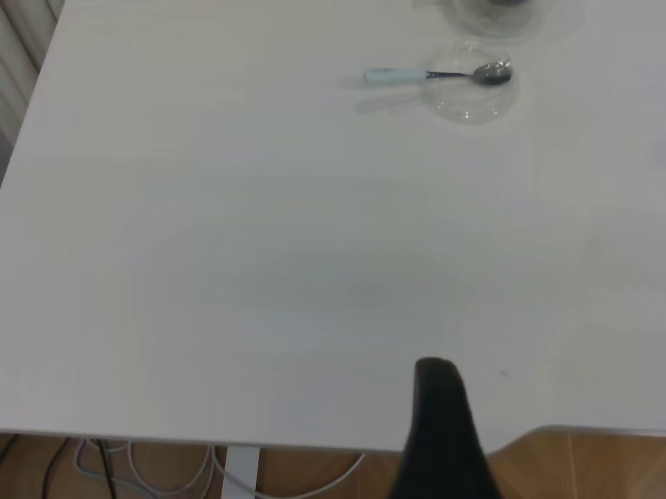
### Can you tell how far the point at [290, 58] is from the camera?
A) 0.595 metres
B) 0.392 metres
A

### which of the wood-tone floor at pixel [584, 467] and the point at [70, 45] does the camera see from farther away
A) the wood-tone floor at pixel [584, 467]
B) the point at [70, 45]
A

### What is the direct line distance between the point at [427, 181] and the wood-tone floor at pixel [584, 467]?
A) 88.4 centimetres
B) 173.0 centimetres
A

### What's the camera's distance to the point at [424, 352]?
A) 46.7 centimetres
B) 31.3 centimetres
A

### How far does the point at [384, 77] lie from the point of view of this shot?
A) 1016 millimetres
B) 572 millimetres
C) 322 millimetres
B

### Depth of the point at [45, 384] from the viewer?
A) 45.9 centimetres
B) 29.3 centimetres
A

